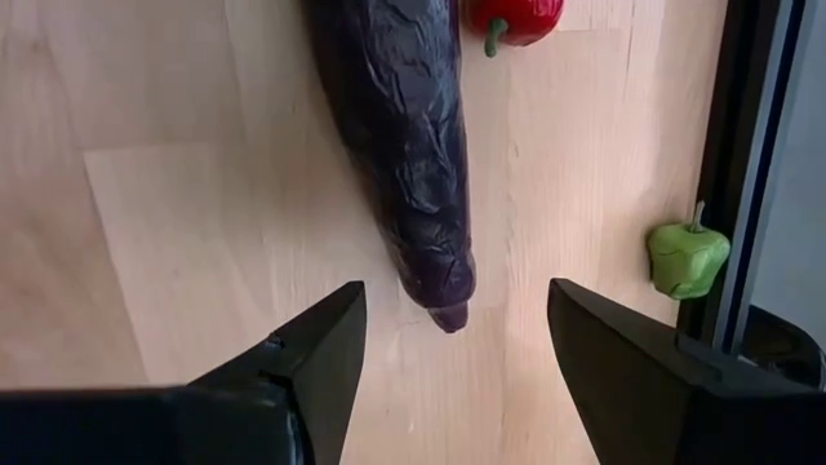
Could you tell me how far to the left or right the small green pepper seen at column 688, row 256 is from the fingers? I'd say 10.7 centimetres to the right.
Is the small green pepper seen at column 688, row 256 still farther away than 10 centimetres along the line the tool tip is pointing? Answer yes or no. No
